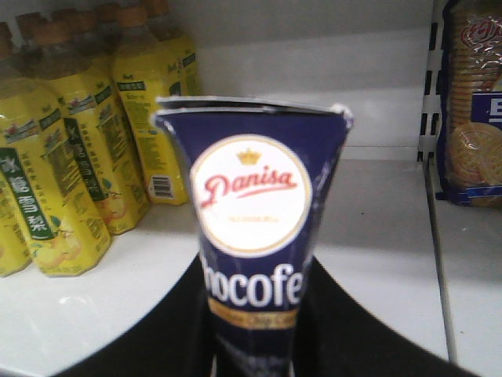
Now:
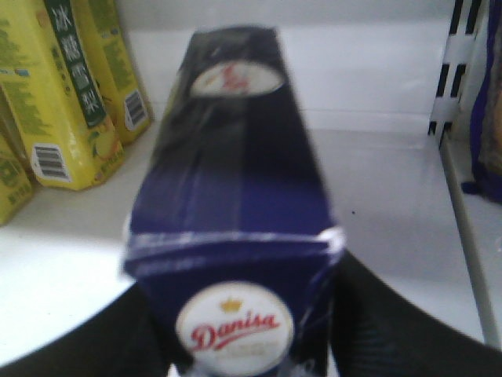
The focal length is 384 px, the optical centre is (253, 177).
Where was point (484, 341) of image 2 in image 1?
[437, 280]
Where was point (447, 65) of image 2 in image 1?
[425, 114]
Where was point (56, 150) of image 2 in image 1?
[167, 179]
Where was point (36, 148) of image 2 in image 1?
[153, 178]
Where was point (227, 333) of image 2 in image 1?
moved
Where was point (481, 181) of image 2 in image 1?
[446, 190]
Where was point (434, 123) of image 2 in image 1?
[421, 153]
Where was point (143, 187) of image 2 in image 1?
moved
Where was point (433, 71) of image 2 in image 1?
[416, 118]
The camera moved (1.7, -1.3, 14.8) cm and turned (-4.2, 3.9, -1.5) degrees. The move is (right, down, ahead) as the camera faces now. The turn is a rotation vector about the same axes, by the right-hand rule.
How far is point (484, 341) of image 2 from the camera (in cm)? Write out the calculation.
Match in image 1: (437, 280)
Lens distortion: small
Without the rotation = (437, 280) rotated by (4.2, -3.9, 1.5) degrees = (401, 252)
Disparity in y = 252 - 341 = -89 px
Pixels from centre = 252 - 177 = 75 px
Depth = (focal length · move down - pixels from centre · move ahead) / disparity = (384 · (-1.3) - 75 · 14.8) / (-89) = (-499.2 - 1110) / (-89) = -1609.2 / (-89) = 18.1 cm
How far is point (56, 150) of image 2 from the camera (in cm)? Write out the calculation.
Match in image 1: (167, 179)
Lens distortion: small
Without the rotation = (167, 179) rotated by (4.2, -3.9, 1.5) degrees = (139, 148)
Disparity in x = 139 - 56 = 83 px
Pixels from centre = 139 - 253 = -114 px
Depth = (focal length · move right - pixels from centre · move ahead) / disparity = (384 · 1.7 - (-114) · 14.8) / 83 = (652.8 - (-1687.2)) / 83 = 2340 / 83 = 28.2 cm
